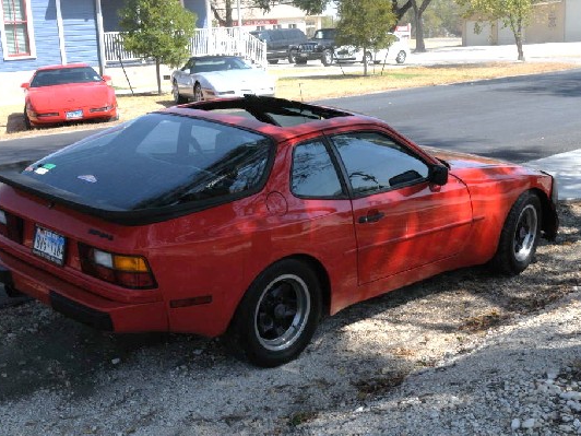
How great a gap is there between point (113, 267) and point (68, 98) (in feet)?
45.2

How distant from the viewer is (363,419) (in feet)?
12.6

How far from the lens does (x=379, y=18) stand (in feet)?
96.7

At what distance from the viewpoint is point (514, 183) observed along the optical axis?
613cm

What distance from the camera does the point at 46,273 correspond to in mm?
4510

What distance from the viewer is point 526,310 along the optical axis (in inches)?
224

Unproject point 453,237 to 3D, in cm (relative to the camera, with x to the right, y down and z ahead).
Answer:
(118, 14, 566)

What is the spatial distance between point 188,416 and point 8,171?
209 centimetres

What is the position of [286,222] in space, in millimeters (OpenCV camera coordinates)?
(-22, 25, 4524)

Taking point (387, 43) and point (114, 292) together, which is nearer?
point (114, 292)

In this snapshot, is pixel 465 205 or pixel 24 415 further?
pixel 465 205

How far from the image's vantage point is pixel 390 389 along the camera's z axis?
14.3 feet

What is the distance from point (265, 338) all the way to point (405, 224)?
1.28m

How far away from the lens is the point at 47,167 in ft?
16.2

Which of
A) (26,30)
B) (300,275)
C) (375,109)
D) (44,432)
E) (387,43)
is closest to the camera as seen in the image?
(44,432)

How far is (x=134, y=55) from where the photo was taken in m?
24.1

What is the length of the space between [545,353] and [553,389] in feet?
1.64

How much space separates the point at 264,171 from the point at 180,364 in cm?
129

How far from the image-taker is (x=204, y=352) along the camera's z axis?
4.91 metres

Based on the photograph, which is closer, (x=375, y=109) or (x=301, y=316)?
(x=301, y=316)

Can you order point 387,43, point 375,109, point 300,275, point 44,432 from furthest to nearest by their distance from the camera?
1. point 387,43
2. point 375,109
3. point 300,275
4. point 44,432

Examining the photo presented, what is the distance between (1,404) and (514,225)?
396 centimetres

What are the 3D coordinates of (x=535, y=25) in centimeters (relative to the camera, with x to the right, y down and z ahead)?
(2193, -1720, 7028)
